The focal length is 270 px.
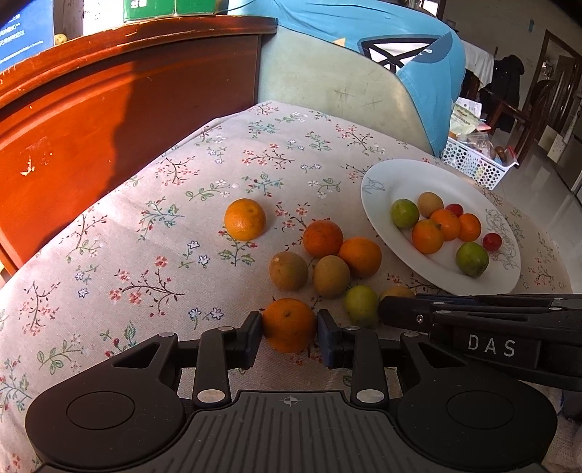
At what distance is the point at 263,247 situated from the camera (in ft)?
0.723

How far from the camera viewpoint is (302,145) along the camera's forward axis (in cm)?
33.5

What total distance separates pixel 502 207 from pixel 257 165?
0.357 metres

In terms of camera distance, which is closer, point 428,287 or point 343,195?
point 428,287

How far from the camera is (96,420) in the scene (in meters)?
0.041

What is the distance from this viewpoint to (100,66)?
0.530 ft

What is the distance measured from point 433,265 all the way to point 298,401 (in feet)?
0.653

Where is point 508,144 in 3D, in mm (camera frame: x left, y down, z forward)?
(-1985, -981, 1755)

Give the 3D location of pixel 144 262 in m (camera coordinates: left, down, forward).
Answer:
(0.116, 0.009, 0.193)

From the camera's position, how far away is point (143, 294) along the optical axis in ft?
0.575

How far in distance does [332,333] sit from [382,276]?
4.47 inches

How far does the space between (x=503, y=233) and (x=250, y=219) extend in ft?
0.957

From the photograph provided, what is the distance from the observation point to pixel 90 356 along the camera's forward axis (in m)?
0.135

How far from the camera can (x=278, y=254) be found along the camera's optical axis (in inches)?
7.52

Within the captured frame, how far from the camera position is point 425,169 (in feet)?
1.027

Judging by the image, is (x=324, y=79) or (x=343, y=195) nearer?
(x=343, y=195)

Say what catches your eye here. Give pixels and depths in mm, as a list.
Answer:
- flowered tablecloth (145, 218): 223 mm
- pale chair (327, 80): 367 mm
- white perforated basket (473, 163): 1016 mm
- red-brown wooden cabinet (109, 109): 202 mm
- small orange (289, 322): 148 mm

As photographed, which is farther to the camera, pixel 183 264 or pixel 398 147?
pixel 398 147
